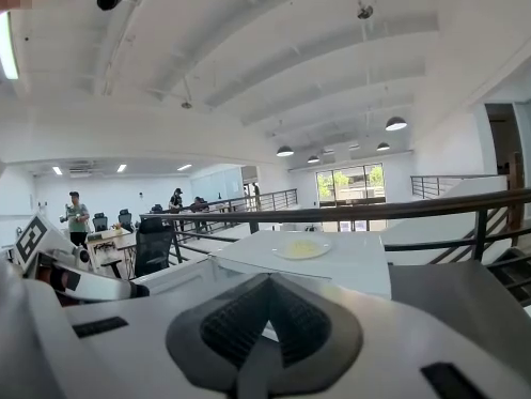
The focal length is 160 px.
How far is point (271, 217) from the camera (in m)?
1.054
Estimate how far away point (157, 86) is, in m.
2.710
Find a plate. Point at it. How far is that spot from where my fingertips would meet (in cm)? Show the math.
Where the fingertips would meet: at (260, 272), depth ≈ 10.7 cm
Plate: at (307, 247), depth ≈ 38.7 cm
Forward = object depth - fingertip depth = 38.7 - 10.7 = 28.0 cm
Right of the fingertips ≈ 9.9 cm
Down from the fingertips ≈ 7.5 cm
Total distance = sqrt(forward^2 + right^2 + down^2) = sqrt(28.0^2 + 9.9^2 + 7.5^2) = 30.6 cm
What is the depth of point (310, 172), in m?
6.728
